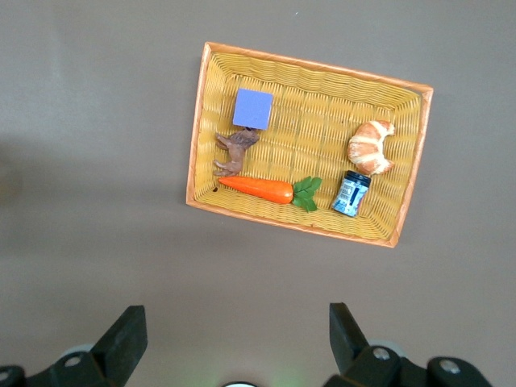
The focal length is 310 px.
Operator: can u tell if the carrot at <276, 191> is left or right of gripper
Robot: For the carrot at <276, 191>, it's right.
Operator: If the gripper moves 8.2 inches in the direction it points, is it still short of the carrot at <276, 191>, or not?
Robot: yes
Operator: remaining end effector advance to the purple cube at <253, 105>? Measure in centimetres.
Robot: About 38.3 centimetres.
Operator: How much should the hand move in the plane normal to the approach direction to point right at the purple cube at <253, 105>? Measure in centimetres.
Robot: You'd move 0.4 centimetres to the right and 16.7 centimetres up.
